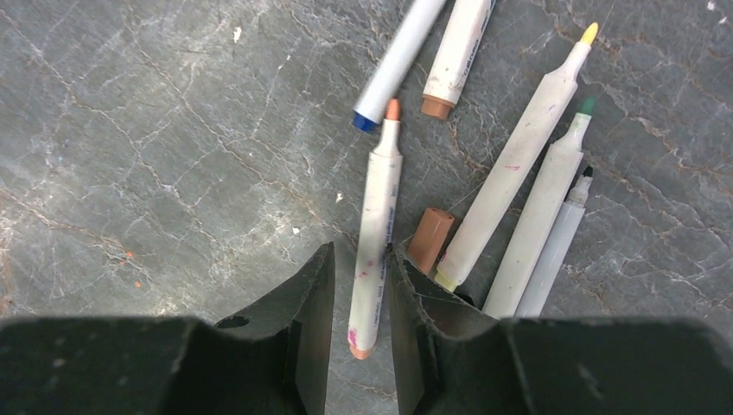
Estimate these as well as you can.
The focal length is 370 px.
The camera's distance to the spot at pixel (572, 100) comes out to 5.6 inches.
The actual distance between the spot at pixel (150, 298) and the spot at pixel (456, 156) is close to 6.0 inches.
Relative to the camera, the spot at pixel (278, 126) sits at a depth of 5.8 inches.
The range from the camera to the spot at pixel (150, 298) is 6.8 inches.
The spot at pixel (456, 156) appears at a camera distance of 5.9 inches.
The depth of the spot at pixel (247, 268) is 6.6 inches.
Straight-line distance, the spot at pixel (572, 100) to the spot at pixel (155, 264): 7.4 inches.
